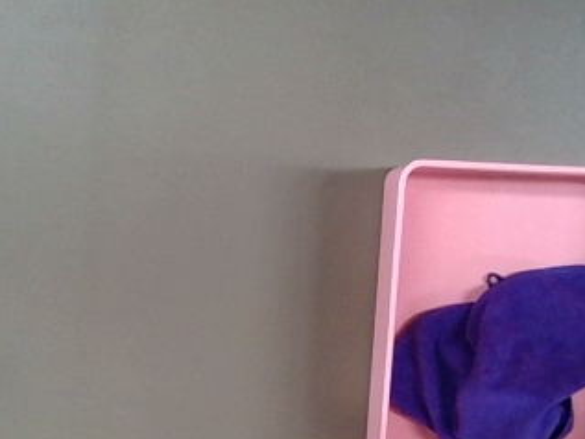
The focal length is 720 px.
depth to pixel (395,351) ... 576 mm
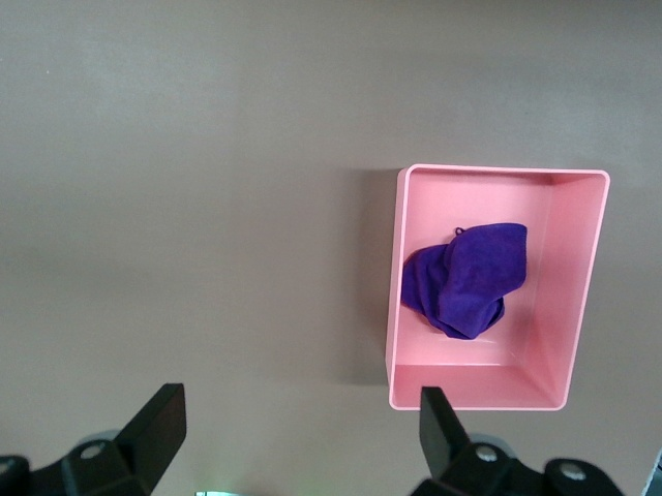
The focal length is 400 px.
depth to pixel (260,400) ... 636 mm
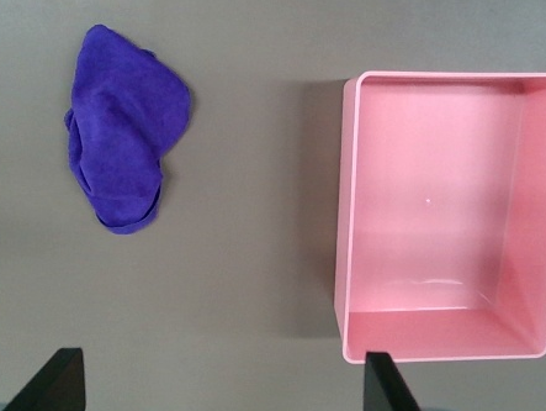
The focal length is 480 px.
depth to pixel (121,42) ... 511 mm
